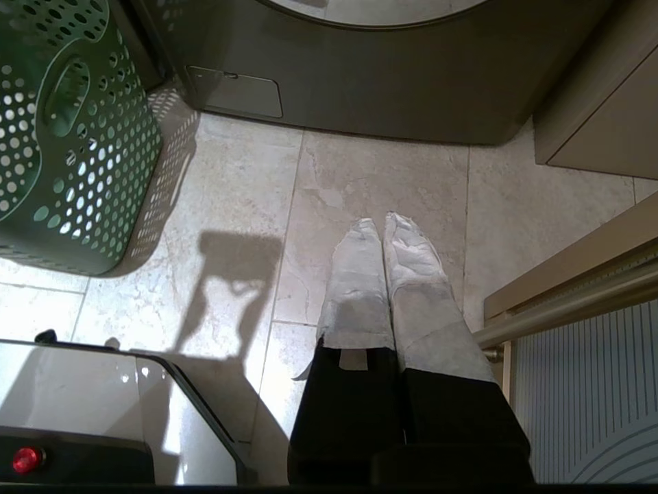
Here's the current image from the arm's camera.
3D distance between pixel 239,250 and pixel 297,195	148 mm
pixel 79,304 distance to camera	773 mm
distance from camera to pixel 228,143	869 mm
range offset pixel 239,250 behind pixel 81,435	324 mm
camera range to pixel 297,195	836 mm
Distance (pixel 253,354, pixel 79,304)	318 mm
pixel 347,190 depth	839 mm
